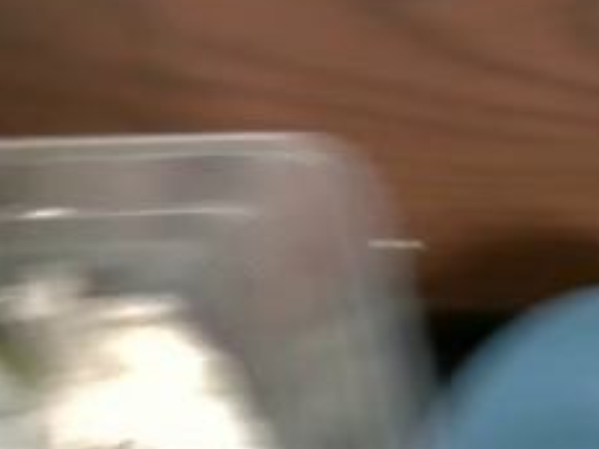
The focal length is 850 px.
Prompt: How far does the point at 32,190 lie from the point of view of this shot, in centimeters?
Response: 21.2 cm

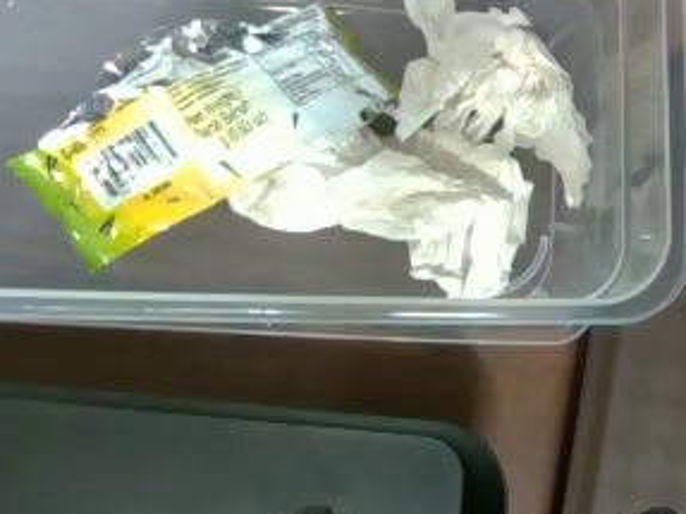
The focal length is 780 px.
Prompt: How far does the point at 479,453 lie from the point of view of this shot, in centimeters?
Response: 28.4 cm

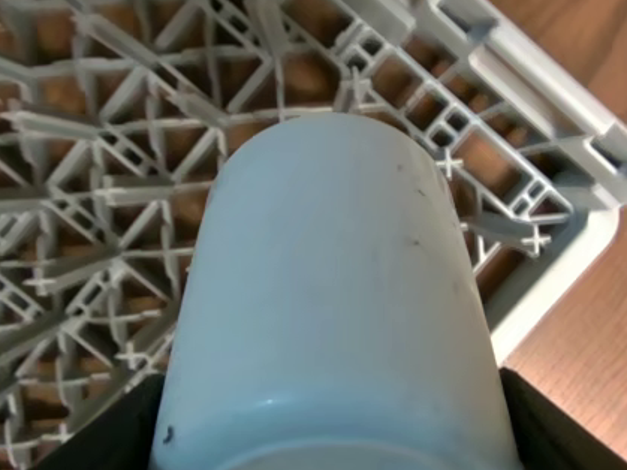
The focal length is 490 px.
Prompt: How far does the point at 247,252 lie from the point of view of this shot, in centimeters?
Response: 9.2 cm

